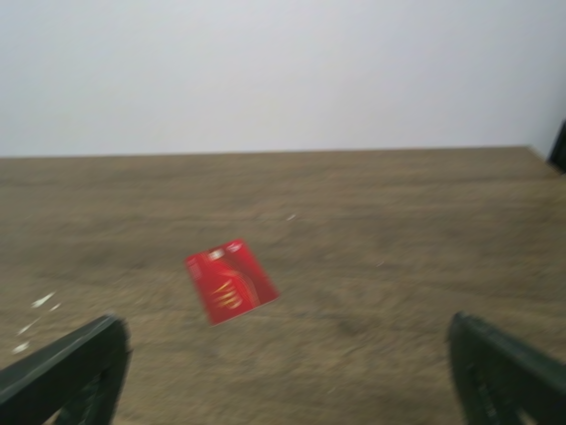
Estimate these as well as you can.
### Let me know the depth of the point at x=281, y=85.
about 450 millimetres

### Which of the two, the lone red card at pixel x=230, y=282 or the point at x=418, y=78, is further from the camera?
the point at x=418, y=78

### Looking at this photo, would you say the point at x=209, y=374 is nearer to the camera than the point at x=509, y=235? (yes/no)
yes

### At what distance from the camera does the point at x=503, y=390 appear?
about 71 millimetres

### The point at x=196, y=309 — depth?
about 258 millimetres

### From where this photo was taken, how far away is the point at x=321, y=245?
about 311 millimetres

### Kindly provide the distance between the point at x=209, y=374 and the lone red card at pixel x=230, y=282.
about 81 millimetres

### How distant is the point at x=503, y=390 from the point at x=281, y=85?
about 432 millimetres

